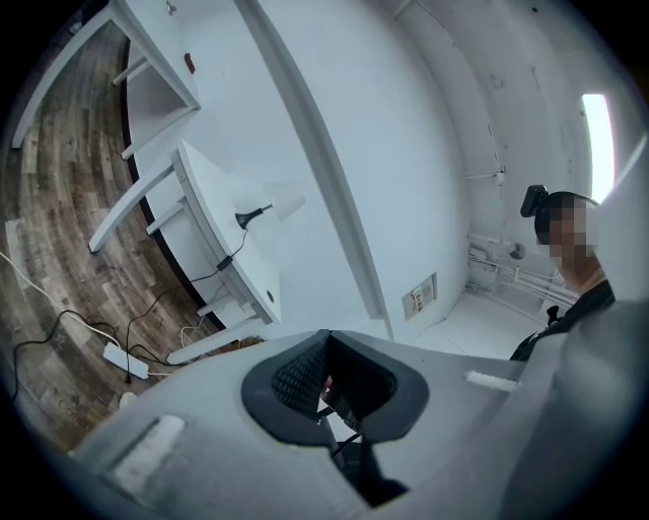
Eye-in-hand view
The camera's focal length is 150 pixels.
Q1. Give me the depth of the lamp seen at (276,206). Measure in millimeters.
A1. roughly 698 millimeters

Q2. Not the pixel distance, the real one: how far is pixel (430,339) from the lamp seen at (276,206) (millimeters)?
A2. roughly 2306 millimeters

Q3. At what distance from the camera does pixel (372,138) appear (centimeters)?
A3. roughly 95.4 centimeters

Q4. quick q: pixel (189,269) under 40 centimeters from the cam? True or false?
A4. false

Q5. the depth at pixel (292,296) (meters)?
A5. roughly 1.212 meters

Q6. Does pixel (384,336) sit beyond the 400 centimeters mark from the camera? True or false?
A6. false

